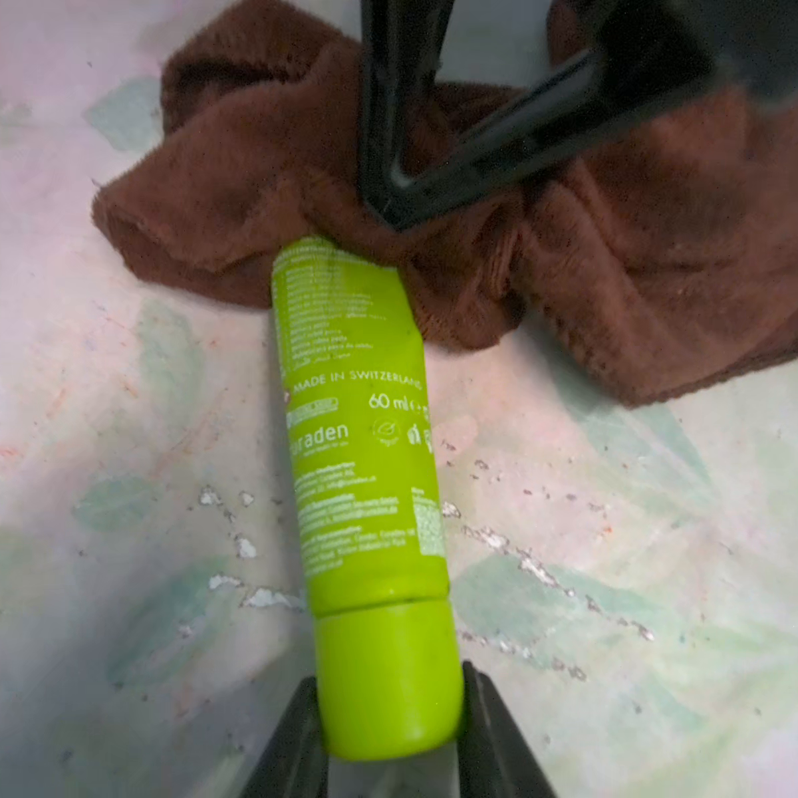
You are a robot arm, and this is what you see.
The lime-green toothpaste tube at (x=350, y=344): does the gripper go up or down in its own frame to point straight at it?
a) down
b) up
b
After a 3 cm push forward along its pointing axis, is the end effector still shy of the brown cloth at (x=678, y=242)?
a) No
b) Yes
b
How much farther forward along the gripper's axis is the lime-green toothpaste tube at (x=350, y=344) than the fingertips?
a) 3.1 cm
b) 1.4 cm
a
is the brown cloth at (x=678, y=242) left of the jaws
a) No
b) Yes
a
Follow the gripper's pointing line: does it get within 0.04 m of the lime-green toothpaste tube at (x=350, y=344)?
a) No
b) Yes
a
